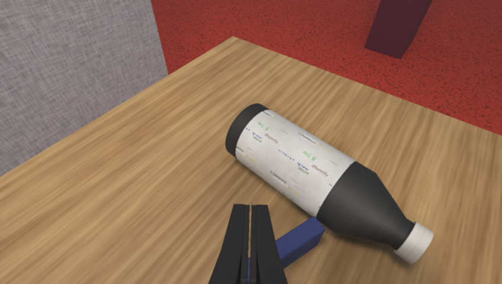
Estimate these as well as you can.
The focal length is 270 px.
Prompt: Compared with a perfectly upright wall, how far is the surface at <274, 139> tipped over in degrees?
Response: ~66°

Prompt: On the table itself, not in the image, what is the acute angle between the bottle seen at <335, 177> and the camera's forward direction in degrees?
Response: ~48°

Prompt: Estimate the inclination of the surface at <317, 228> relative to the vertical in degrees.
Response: ~90°

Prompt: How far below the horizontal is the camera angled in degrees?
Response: ~48°

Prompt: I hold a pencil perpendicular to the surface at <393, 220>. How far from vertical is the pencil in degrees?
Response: ~31°

